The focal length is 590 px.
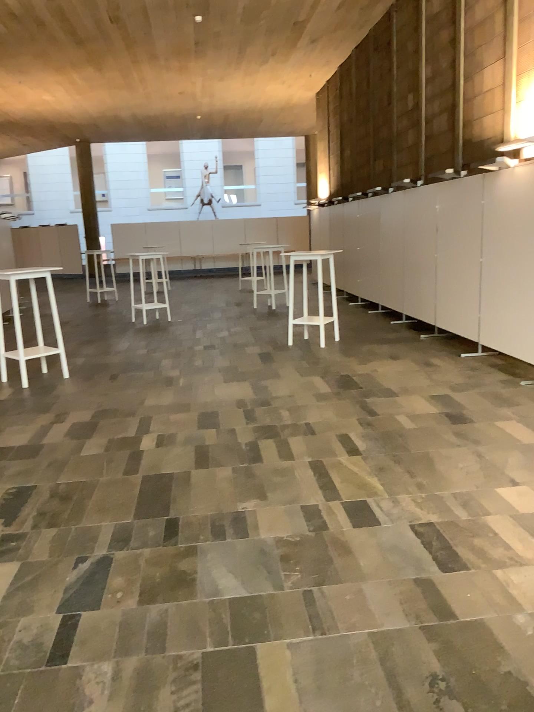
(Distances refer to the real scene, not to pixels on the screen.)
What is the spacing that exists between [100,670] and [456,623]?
130 cm

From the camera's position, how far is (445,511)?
3059mm

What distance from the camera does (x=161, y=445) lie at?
418 centimetres

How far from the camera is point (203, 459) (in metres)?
3.91

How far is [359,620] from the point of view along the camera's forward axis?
7.37 feet

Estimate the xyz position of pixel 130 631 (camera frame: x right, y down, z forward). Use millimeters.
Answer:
(-511, 1072, 2242)

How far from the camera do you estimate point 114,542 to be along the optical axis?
9.52 feet

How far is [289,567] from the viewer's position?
262 centimetres

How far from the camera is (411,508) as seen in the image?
3.11 meters

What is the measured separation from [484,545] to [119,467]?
2.24 metres

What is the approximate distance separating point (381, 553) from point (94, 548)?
1361mm

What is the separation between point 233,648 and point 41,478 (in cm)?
206

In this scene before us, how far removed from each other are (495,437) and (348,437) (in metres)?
1.00

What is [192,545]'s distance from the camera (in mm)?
2846

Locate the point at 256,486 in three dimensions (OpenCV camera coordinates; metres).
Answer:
(-0.06, 0.81, 3.46)

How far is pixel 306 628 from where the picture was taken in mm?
2211

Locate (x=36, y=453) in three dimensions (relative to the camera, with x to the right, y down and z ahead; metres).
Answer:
(-1.60, 0.73, 4.12)
